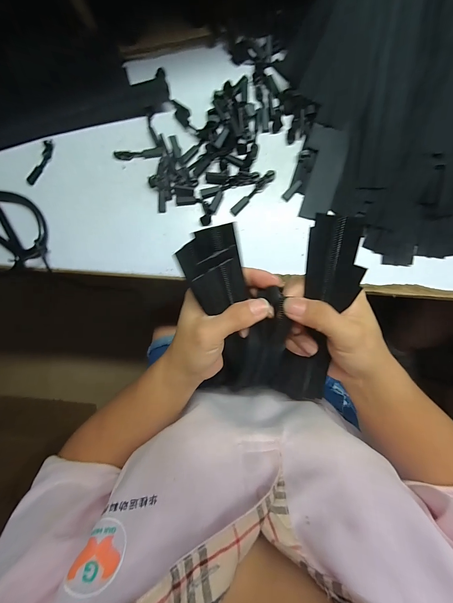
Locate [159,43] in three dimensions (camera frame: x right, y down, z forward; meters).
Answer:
(-0.076, -0.295, 0.305)

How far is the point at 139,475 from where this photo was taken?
21.0cm

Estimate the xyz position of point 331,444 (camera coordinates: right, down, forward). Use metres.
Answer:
(0.085, 0.116, 0.216)

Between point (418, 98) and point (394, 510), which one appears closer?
point (394, 510)

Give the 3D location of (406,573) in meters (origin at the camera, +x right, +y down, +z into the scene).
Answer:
(0.107, 0.161, 0.158)

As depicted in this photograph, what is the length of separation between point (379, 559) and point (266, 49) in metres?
0.457

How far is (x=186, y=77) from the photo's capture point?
12.09 inches

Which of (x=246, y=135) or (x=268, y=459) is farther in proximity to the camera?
(x=246, y=135)

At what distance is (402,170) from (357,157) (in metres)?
0.045

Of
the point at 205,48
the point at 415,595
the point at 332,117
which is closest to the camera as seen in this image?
the point at 415,595

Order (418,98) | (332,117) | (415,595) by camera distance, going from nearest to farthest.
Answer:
(415,595)
(418,98)
(332,117)

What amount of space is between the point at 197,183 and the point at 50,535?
1.081 feet

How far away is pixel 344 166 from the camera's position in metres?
0.283

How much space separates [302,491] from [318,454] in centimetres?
2.9

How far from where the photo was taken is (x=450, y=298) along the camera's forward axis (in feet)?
0.948

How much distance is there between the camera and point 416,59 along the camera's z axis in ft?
0.769

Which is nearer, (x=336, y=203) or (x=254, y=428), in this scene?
(x=254, y=428)

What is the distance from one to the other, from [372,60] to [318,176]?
0.105 meters

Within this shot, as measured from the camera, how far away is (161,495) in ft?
0.611

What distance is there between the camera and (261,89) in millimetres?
299

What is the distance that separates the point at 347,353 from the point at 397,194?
182 millimetres

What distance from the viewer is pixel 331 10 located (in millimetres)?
250

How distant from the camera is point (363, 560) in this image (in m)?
0.163
